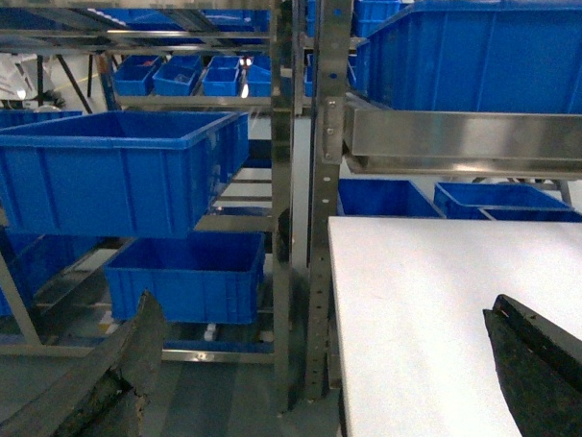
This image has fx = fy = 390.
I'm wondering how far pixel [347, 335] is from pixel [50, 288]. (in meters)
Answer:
1.295 meters
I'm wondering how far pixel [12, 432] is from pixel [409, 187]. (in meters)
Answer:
1.618 meters
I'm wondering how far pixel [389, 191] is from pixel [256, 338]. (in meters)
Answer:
0.813 meters
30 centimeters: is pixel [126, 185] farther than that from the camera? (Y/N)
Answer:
Y
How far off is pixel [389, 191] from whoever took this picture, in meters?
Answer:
1.647 meters
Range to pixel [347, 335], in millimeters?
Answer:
440 millimeters
